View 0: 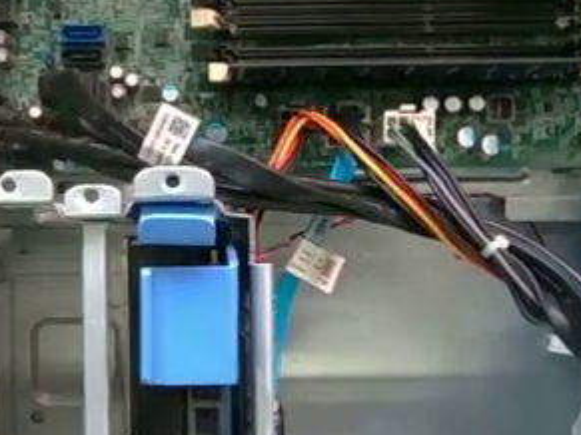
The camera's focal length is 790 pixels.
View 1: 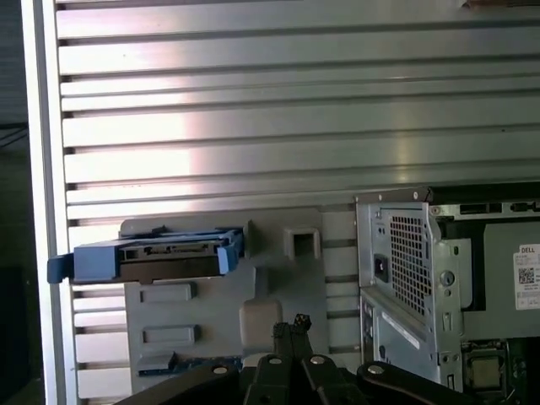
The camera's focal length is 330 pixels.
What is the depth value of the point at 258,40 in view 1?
The point at 258,40 in view 1 lies at roughly 14.5 inches from the camera.
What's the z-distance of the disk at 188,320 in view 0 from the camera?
From the look of it, the disk at 188,320 in view 0 is 6.7 inches from the camera.
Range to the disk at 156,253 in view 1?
The disk at 156,253 in view 1 sits 8.4 inches from the camera.
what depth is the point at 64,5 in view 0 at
The scene depth at the point at 64,5 in view 0 is 12.0 inches.
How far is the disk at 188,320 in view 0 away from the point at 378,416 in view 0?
The direct distance between the disk at 188,320 in view 0 and the point at 378,416 in view 0 works out to 7.3 inches.
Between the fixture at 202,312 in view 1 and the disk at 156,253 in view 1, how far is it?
The straight-line distance between the disk at 156,253 in view 1 and the fixture at 202,312 in view 1 is 6.6 inches.
